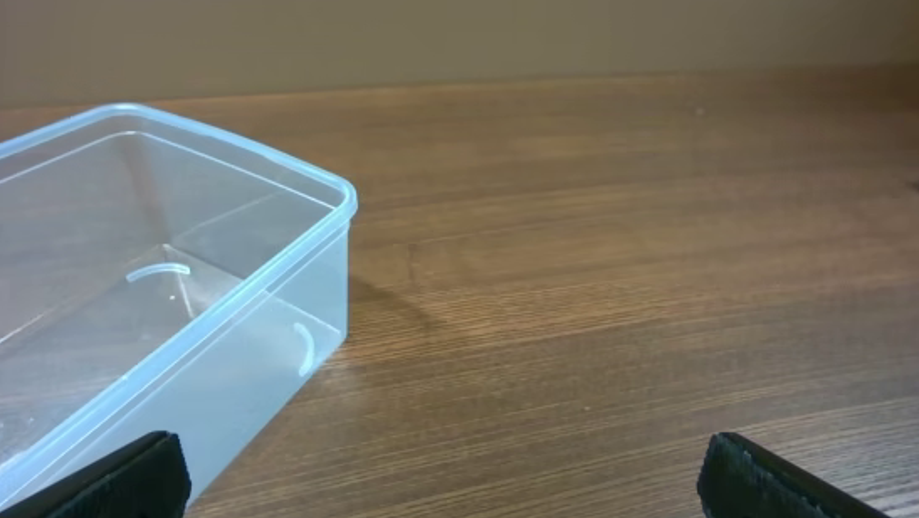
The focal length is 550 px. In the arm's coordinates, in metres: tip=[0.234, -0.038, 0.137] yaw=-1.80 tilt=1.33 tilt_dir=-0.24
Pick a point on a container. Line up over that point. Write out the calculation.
Container: pixel (128, 241)
Spot straight below the gripper: below the image
Offset right in the image ~ -0.205 m
Offset up in the image ~ 0.231 m
Image right, in the arm's axes = (cos(yaw), sin(yaw)) = (cos(-1.80), sin(-1.80)) = (-0.227, -0.974)
Image up, in the arm's axes = (-sin(yaw), cos(yaw)) = (0.974, -0.227)
Move = offset right * image right + offset up * image up = -0.205 * (-0.227, -0.974) + 0.231 * (0.974, -0.227) = (0.272, 0.147) m
Target = tip + move = (0.234, -0.038) + (0.272, 0.147) = (0.506, 0.109) m
Distance to move = sqrt(0.272**2 + 0.147**2) = 0.309 m
Lined up before the move (within 0.02 m)? 0.309 >= 0.02, so no
